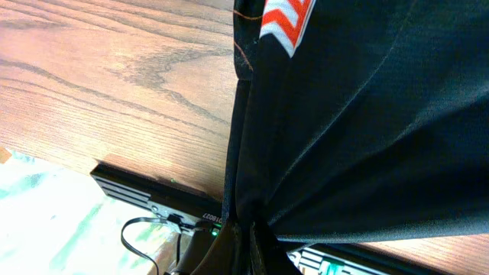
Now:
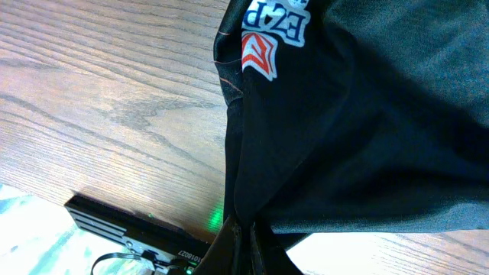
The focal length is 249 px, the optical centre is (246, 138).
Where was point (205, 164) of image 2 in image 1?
[226, 122]
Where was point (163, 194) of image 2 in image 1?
[183, 157]
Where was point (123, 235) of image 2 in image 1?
[148, 200]
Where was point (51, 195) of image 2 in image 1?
[77, 165]
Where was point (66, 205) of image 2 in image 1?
[91, 173]
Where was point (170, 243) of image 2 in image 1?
[193, 206]
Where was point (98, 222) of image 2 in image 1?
[123, 189]
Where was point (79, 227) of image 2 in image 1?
[106, 194]
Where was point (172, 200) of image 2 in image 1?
[193, 163]
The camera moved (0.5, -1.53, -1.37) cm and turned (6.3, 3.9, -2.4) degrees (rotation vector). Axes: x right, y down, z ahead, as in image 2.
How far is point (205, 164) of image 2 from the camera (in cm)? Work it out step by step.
Same point in image 1: (226, 122)
Lens distortion: small
Corrected for the turn = (226, 122) rotated by (-6.3, -3.9, 2.4) degrees = (209, 148)
Shift in y = 148 - 164 = -16 px
Pixels from centre = 148 - 138 = 10 px
Depth = (focal length * move down - pixels from centre * move ahead) / shift = (249 * (-1.53) - 10 * (-1.37)) / (-16) = (-380.97 - (-13.7)) / (-16) = -367.27 / (-16) = 23.0 cm
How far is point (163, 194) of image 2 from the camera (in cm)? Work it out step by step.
Same point in image 1: (183, 157)
Lens distortion: small
Corrected for the turn = (183, 157) rotated by (-6.3, -3.9, 2.4) degrees = (162, 182)
Shift in y = 182 - 194 = -12 px
Pixels from centre = 182 - 138 = 44 px
Depth = (focal length * move down - pixels from centre * move ahead) / shift = (249 * (-1.53) - 44 * (-1.37)) / (-12) = (-380.97 - (-60.28)) / (-12) = -320.69 / (-12) = 26.7 cm
